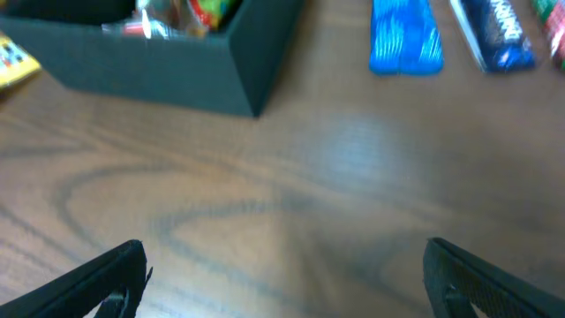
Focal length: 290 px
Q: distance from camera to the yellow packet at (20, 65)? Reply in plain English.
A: From the viewpoint of this photo, the yellow packet at (20, 65) is 12 in away.
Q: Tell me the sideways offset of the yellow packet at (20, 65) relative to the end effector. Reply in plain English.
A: The lateral shift required before the jaws line up with the yellow packet at (20, 65) is 11 in left.
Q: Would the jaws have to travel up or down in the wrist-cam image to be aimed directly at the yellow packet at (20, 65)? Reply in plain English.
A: As shown by the wrist cam, the gripper reaches the yellow packet at (20, 65) in aim by moving up.
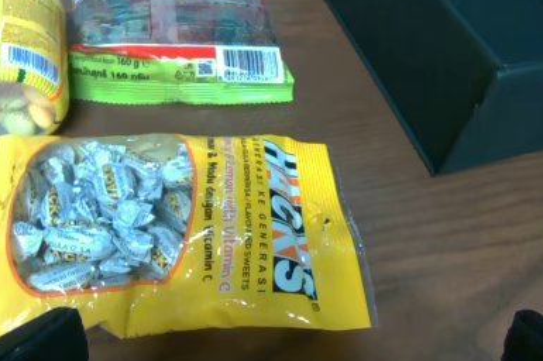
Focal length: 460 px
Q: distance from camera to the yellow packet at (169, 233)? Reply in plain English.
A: From the viewpoint of this photo, the yellow packet at (169, 233) is 8 in away.
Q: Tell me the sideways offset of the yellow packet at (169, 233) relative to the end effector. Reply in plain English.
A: The lateral shift required before the jaws line up with the yellow packet at (169, 233) is 2 in left.
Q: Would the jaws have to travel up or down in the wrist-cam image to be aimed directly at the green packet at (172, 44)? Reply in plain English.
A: As shown by the wrist cam, the gripper reaches the green packet at (172, 44) in aim by moving up.
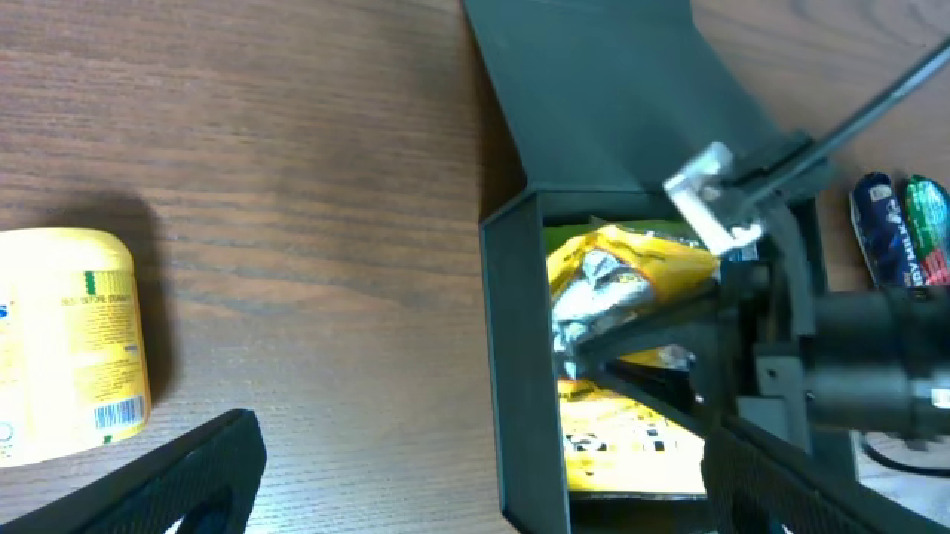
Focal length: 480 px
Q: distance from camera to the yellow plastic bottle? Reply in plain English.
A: From the viewpoint of this photo, the yellow plastic bottle is 8 in away.
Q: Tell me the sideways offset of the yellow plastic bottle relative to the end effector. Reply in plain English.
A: The lateral shift required before the jaws line up with the yellow plastic bottle is 6 in left.
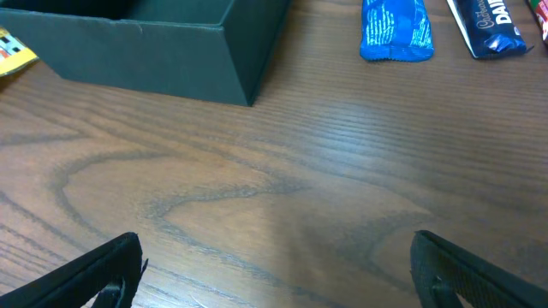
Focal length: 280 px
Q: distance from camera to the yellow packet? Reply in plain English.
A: From the viewpoint of this photo, the yellow packet is 12 in away.
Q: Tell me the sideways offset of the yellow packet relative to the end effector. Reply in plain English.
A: The lateral shift required before the jaws line up with the yellow packet is 11 in left.
